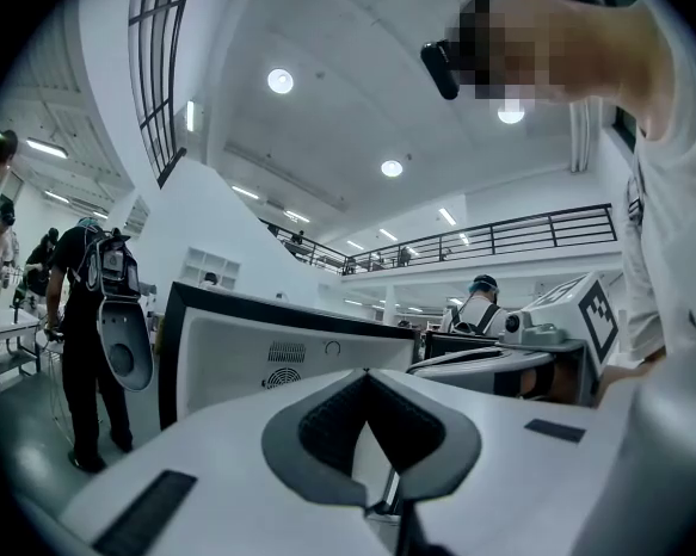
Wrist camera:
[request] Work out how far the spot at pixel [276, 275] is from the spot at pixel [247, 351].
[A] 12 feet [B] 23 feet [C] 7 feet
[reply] A
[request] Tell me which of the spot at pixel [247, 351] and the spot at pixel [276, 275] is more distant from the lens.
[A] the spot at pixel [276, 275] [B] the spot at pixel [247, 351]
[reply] A
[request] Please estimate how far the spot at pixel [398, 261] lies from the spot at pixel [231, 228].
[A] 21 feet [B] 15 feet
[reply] B
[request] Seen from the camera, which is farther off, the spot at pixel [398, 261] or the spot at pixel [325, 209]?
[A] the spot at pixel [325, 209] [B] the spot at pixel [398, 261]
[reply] A
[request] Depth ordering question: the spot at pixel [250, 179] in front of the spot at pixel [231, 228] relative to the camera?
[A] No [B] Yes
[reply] A
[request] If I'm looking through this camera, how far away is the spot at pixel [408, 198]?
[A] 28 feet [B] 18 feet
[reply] B
